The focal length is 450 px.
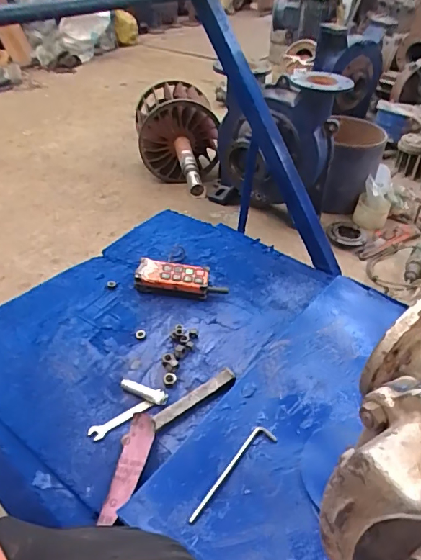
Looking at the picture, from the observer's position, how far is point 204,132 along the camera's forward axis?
165.5cm

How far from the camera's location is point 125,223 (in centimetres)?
155.0

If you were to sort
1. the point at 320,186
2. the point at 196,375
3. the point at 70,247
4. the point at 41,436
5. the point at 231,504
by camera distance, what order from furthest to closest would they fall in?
the point at 320,186 > the point at 70,247 > the point at 196,375 > the point at 41,436 > the point at 231,504

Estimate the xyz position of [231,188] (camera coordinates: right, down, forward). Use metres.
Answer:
(0.080, -0.343, 1.673)

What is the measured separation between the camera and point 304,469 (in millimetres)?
693

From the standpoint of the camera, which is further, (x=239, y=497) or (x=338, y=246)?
(x=338, y=246)

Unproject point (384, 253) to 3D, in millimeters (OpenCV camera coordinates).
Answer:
(604, -94, 1545)

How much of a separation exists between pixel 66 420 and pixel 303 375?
417mm

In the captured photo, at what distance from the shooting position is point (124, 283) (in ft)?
3.221

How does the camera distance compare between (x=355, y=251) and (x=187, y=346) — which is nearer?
(x=187, y=346)

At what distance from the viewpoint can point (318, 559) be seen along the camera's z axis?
23.78 inches

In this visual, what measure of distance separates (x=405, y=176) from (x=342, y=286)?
4.276 feet

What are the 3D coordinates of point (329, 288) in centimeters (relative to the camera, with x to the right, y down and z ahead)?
(26.2, 1.8, 97.7)

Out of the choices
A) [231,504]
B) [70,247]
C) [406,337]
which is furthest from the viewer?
[70,247]

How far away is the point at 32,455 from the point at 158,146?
1.226 meters

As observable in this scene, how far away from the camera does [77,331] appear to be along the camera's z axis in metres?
0.882

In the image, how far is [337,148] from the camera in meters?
1.542

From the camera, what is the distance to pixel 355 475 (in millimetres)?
398

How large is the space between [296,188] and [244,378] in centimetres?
50.6

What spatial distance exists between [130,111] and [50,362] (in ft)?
5.708

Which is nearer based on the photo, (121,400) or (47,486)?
(47,486)

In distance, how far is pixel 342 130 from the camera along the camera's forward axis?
67.75 inches

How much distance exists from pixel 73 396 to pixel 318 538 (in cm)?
44.8
